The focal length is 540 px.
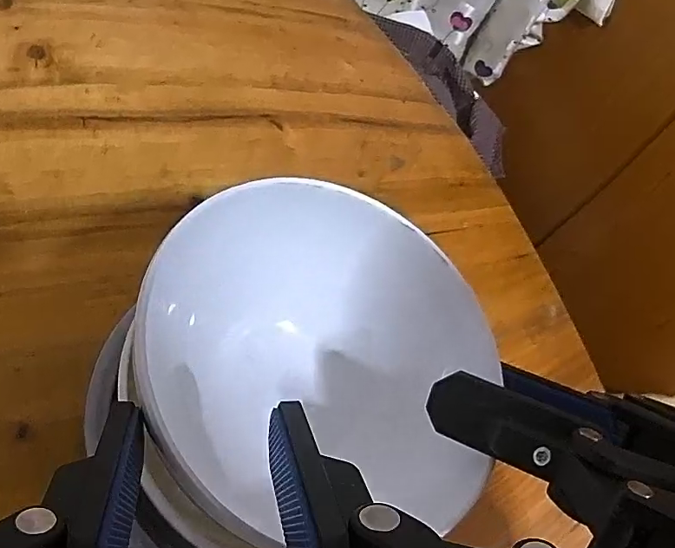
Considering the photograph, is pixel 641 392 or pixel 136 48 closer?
pixel 136 48

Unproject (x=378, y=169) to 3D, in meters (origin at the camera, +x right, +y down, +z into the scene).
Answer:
(0.028, -0.067, 0.344)

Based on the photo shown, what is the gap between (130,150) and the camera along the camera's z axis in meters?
0.25

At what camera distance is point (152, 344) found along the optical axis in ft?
0.38

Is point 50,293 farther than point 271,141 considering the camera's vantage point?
No

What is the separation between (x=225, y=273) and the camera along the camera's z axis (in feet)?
0.50

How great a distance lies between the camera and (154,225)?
23.6 cm

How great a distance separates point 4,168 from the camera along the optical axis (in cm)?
21.0

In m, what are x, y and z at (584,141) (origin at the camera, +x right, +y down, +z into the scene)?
(0.490, -0.247, 0.932)

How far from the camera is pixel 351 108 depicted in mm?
370

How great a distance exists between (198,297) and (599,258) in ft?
3.24

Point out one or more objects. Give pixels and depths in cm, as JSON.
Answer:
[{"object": "white bowl", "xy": [319, 343], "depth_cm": 17.9}]

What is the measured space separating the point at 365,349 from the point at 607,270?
929 mm

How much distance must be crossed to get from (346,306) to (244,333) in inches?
1.48

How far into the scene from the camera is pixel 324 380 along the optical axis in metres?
0.18

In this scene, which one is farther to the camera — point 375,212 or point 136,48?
point 136,48

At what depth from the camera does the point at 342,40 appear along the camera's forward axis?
0.43 metres

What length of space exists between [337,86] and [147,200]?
0.20m
